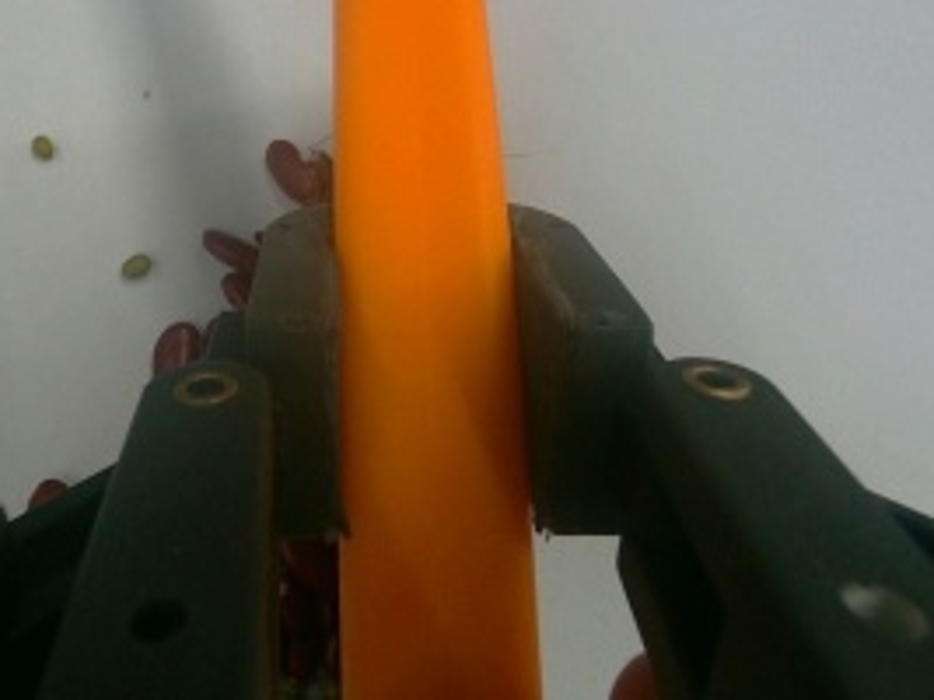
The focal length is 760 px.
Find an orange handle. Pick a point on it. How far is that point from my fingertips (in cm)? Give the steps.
Where the fingertips would meet: at (418, 338), depth ≈ 11.2 cm
Orange handle: at (435, 551), depth ≈ 8.0 cm
Forward = object depth - fingertip depth = 8.0 - 11.2 = -3.2 cm
Right of the fingertips ≈ -0.1 cm
Down from the fingertips ≈ 2.0 cm
Straight-line distance = √(forward² + right² + down²) = √((-3.2)² + (-0.1)² + 2.0²) = 3.8 cm
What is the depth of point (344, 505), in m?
0.08
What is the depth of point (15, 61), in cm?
15.7
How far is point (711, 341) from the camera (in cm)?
18.6
